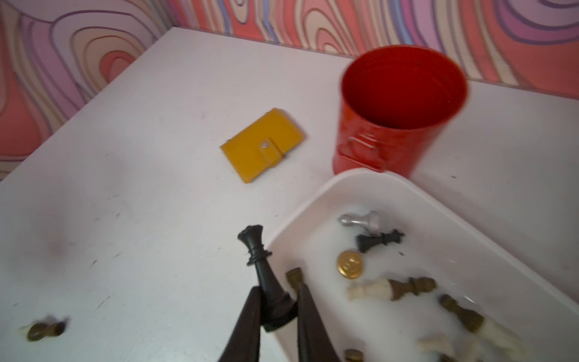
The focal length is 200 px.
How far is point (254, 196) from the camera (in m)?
0.279
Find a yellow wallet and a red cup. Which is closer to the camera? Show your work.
Yellow wallet: at (254, 151), depth ~ 29.5 cm
Red cup: at (405, 88), depth ~ 20.2 cm
Compare the depths: 20.2 < 29.5
Answer: red cup
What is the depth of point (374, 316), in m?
0.194
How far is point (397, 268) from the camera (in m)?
0.207
